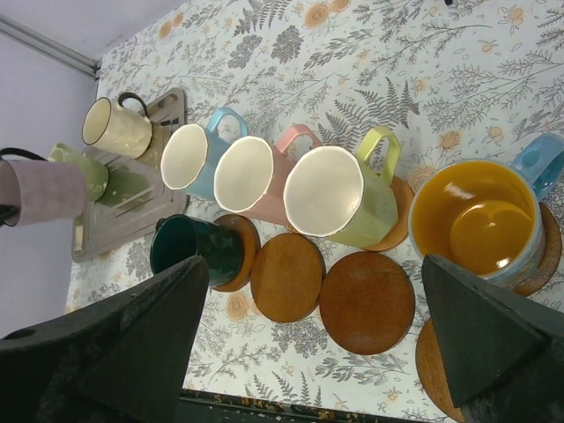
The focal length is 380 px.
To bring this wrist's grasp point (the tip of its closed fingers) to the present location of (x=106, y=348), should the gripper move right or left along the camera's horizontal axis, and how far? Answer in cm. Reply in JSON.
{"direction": "left", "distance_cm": 5.0}

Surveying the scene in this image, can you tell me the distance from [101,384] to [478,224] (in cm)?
34.0

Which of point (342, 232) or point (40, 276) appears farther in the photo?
point (40, 276)

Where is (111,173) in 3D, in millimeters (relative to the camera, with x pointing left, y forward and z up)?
(341, 799, 77)

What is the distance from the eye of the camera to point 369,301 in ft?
1.305

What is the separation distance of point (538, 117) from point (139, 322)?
39.2 centimetres

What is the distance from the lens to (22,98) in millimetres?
881

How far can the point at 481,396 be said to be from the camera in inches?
3.65

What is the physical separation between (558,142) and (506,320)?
22.3 cm

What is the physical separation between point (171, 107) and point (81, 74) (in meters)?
0.430

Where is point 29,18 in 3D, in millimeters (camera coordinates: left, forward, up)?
(535, 862, 410)

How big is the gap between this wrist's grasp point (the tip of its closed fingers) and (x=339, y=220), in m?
0.186

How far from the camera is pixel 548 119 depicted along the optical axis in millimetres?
338

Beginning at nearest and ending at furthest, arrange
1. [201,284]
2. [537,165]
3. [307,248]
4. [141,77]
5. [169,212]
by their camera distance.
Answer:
[201,284] → [537,165] → [307,248] → [169,212] → [141,77]

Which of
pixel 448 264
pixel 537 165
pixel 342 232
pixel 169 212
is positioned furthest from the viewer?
pixel 169 212

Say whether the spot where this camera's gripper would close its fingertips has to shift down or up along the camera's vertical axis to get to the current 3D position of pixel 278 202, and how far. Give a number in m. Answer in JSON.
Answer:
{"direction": "up", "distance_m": 0.029}

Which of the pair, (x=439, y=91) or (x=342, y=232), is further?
(x=439, y=91)

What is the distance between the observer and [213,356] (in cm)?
53.0

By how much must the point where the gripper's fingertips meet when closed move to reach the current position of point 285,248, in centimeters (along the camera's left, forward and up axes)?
(0.7, 33.2, -2.6)

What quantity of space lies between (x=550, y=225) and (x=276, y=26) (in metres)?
0.480

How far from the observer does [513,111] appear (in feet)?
1.180

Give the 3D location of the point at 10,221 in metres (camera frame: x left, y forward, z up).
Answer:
(0.365, 0.545, -0.014)

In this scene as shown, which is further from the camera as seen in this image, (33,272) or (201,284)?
(33,272)

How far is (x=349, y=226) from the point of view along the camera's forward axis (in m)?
0.316

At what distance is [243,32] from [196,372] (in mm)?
537

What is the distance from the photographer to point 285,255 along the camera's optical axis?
0.480 m

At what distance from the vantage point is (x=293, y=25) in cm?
57.5
